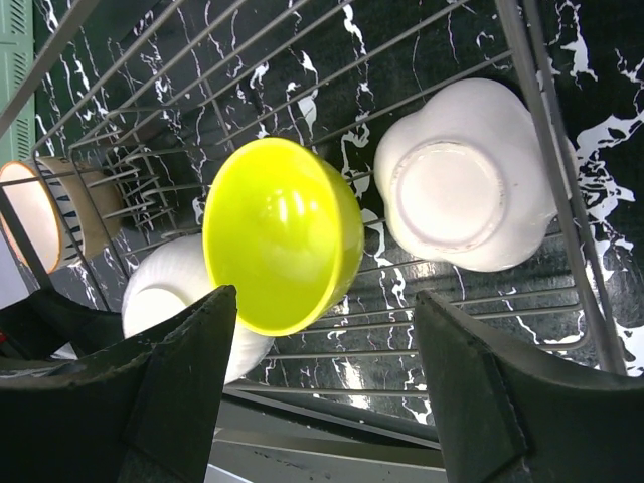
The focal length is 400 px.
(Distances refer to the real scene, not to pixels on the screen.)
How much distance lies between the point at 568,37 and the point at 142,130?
348 millimetres

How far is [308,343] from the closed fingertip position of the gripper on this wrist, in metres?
0.22

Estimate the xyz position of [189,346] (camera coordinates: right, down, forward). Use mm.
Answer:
(-35, 26, 101)

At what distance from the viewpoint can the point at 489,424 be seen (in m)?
0.08

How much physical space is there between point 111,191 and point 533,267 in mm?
389

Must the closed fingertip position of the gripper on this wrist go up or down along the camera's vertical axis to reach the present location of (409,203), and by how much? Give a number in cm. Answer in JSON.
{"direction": "up", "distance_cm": 3.9}

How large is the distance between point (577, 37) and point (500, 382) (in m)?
0.18

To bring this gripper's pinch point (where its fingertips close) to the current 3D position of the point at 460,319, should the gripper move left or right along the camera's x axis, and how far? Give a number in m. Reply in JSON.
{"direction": "right", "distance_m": 0.038}

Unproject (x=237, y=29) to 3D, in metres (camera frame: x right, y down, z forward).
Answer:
(-0.063, -0.154, 0.279)

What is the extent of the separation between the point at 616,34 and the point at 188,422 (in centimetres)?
23.0

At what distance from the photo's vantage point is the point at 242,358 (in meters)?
0.26

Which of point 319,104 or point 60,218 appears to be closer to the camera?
point 319,104

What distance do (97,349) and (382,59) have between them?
0.31 metres

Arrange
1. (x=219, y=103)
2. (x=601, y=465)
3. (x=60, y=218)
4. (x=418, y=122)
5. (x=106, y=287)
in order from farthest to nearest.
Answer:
1. (x=106, y=287)
2. (x=60, y=218)
3. (x=219, y=103)
4. (x=418, y=122)
5. (x=601, y=465)

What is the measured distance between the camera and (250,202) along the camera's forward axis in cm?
25.0

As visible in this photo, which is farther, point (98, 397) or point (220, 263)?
point (220, 263)

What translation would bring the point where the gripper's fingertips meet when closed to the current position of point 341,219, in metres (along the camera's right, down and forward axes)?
(0.009, -0.032, 0.042)

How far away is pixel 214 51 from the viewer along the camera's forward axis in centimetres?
29.7

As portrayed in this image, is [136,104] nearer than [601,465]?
No

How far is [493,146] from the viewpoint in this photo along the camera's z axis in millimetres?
162

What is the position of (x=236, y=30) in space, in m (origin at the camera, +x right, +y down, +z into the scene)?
(-0.064, -0.154, 0.280)

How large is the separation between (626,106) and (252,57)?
22.8cm

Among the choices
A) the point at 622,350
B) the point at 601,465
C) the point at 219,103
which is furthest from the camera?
the point at 219,103

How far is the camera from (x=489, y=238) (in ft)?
0.57

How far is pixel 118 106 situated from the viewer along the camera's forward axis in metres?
0.38

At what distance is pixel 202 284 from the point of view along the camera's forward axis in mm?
246

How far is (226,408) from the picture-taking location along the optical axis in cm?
46.5
